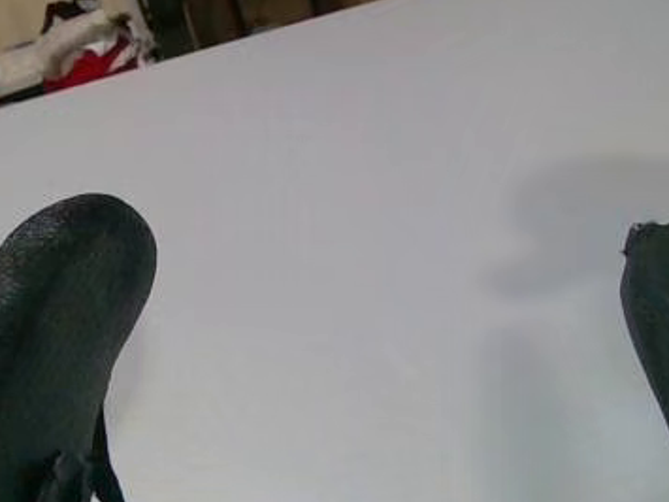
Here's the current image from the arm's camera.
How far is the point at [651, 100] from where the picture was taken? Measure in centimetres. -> 37.1 centimetres or so.
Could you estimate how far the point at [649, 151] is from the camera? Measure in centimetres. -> The point at [649, 151] sits about 33.3 centimetres away.
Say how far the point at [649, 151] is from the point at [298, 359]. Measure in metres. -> I get 0.181 metres.
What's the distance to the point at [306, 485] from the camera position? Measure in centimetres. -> It's about 22.7 centimetres away.
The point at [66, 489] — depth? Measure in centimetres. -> The camera is 7.6 centimetres from the point at [66, 489].
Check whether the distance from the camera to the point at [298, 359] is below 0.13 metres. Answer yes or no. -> no
